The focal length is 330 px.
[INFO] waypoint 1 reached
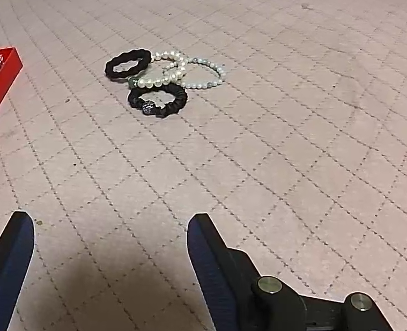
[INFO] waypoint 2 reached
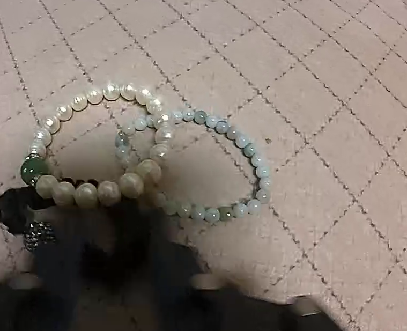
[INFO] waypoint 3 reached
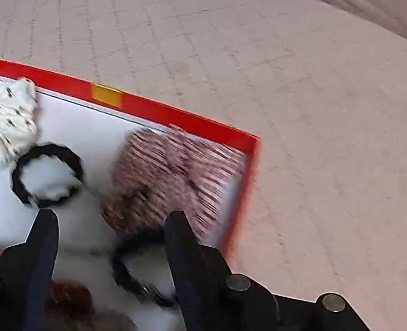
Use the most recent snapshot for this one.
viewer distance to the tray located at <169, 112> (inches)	10
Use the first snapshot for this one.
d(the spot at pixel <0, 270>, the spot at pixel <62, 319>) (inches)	5
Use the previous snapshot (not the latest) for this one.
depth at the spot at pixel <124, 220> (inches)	5
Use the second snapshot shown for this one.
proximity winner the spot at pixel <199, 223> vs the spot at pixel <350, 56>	spot at pixel <199, 223>
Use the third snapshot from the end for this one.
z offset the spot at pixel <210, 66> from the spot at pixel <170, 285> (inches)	6
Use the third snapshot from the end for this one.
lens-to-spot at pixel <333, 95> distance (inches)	12
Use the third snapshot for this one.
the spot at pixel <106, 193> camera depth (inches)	9
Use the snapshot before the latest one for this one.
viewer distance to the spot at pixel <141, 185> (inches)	5
